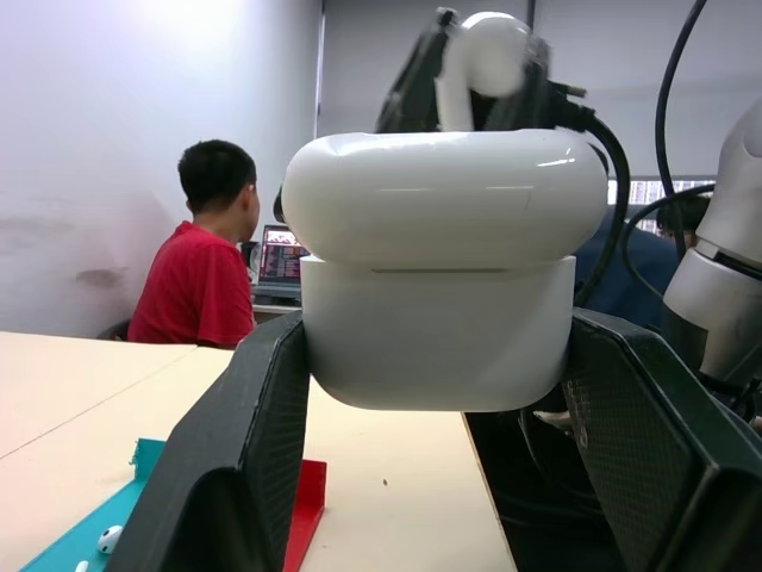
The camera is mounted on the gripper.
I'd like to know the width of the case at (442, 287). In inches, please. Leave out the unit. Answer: 2.0
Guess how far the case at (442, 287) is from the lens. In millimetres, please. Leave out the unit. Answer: 84
